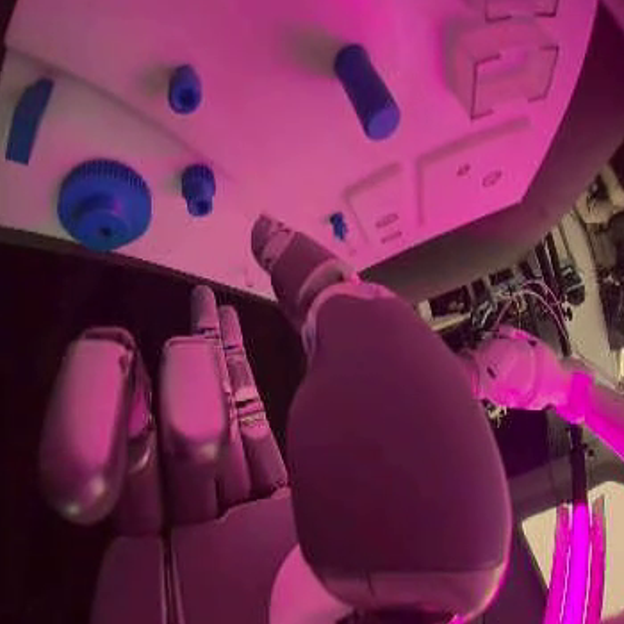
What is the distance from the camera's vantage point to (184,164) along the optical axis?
0.122m

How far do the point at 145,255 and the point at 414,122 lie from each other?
0.224 metres

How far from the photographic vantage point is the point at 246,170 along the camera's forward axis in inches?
5.66

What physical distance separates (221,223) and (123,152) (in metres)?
0.092

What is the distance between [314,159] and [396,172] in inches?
2.84

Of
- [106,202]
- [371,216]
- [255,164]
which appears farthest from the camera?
[371,216]

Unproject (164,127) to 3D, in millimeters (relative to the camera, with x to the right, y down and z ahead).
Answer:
(-69, -75, 93)

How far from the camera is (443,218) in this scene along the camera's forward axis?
0.874 feet

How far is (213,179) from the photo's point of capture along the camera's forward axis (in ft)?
0.442

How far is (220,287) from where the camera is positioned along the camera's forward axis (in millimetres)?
270

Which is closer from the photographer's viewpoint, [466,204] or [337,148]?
[337,148]

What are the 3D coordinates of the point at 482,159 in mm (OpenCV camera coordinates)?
(154, -115, 176)

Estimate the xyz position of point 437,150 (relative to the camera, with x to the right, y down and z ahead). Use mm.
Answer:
(102, -107, 169)

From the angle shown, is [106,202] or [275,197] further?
[275,197]

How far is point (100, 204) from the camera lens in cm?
9.8

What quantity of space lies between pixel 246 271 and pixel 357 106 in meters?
0.201

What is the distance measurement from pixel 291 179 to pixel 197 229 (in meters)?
0.081

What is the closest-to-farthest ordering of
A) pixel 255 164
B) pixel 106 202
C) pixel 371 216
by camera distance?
pixel 106 202
pixel 255 164
pixel 371 216

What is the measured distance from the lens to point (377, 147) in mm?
157

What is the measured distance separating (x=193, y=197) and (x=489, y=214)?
1.149 feet

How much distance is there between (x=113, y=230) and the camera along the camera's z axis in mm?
115

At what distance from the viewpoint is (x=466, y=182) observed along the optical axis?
206 mm

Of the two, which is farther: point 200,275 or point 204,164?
point 200,275
